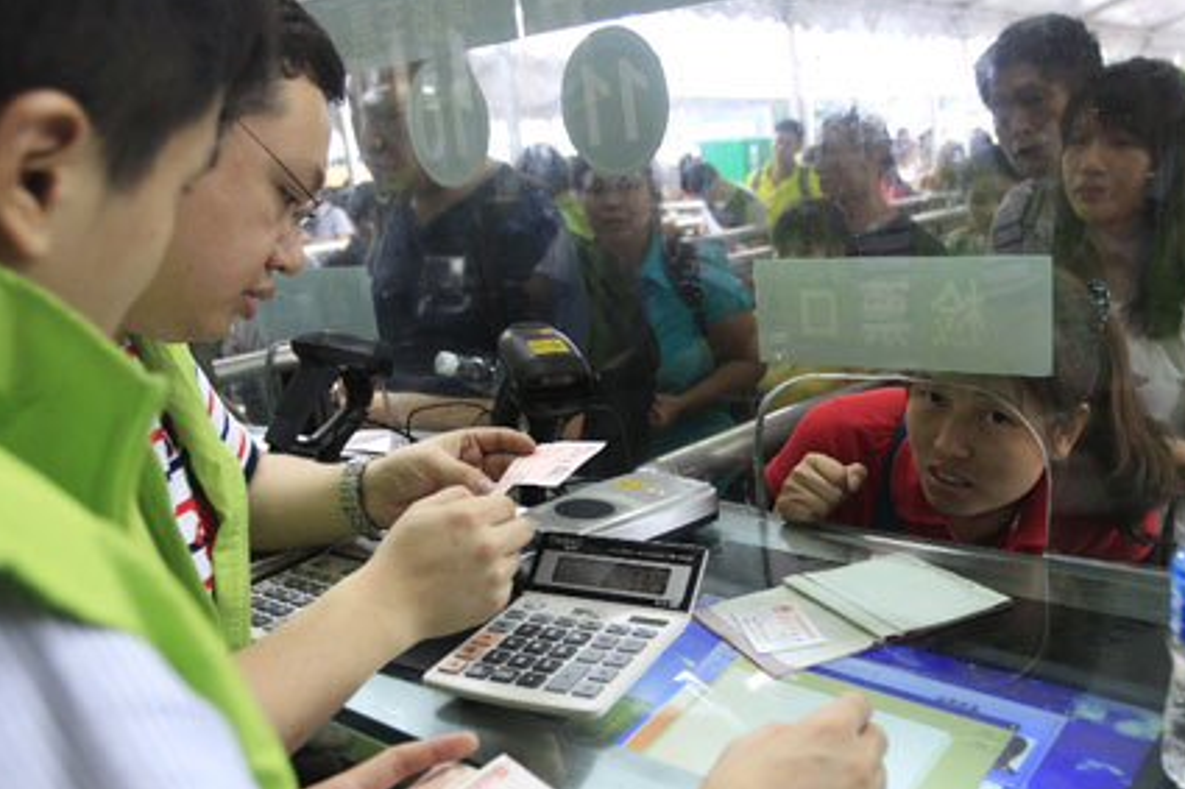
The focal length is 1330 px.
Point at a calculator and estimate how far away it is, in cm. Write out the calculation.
Location: (578, 625)
Opposite edges: (453, 692), (706, 553)
Apparent size = √((706 - 453)² + (692 - 553)²) = 289 px
True size ≈ 17.0 cm
Distance = focal length · true size / apparent size = 1330 · 17.0 / 289 = 78.2 cm
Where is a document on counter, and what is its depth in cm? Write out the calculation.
Location: (846, 611)
Opposite edges: (698, 620), (1007, 598)
Apparent size = √((1007 - 698)² + (620 - 598)²) = 310 px
True size ≈ 19.6 cm
Distance = focal length · true size / apparent size = 1330 · 19.6 / 310 = 84.1 cm
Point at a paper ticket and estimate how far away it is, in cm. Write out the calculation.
Location: (547, 464)
Opposite edges: (494, 486), (603, 441)
Apparent size = √((603 - 494)² + (486 - 441)²) = 118 px
True size ≈ 8.3 cm
Distance = focal length · true size / apparent size = 1330 · 8.3 / 118 = 93.6 cm
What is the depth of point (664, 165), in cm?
114.2
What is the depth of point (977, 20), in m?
0.913
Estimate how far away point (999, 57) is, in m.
0.909
